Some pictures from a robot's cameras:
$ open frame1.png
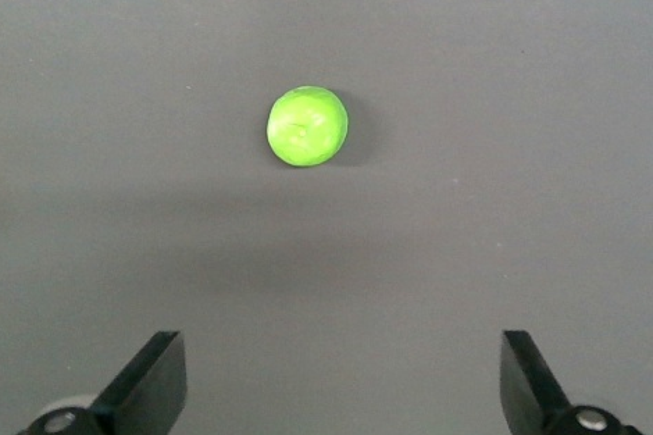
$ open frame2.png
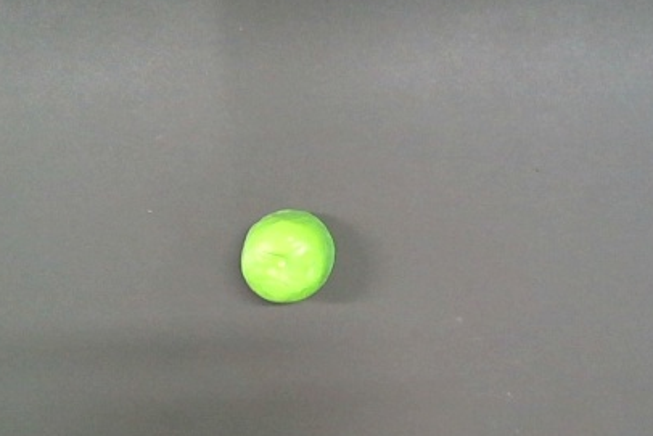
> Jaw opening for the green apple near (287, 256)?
Roughly 0.078 m
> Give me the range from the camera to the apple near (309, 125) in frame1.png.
Roughly 0.492 m
